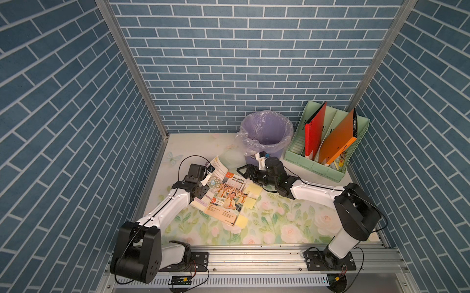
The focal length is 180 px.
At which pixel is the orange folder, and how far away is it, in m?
(344, 133), 0.795 m
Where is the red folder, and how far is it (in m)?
(314, 129), 0.908 m
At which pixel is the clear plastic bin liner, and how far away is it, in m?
(261, 131), 1.023 m
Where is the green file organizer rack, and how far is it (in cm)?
(323, 140), 114.4 cm
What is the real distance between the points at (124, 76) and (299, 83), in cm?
88.2
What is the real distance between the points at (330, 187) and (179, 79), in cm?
88.5
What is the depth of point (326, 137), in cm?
113.1
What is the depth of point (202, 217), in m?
0.873
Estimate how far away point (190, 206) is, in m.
0.900
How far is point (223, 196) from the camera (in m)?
0.926
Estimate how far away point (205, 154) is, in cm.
111.3
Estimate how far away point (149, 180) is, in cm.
105.7
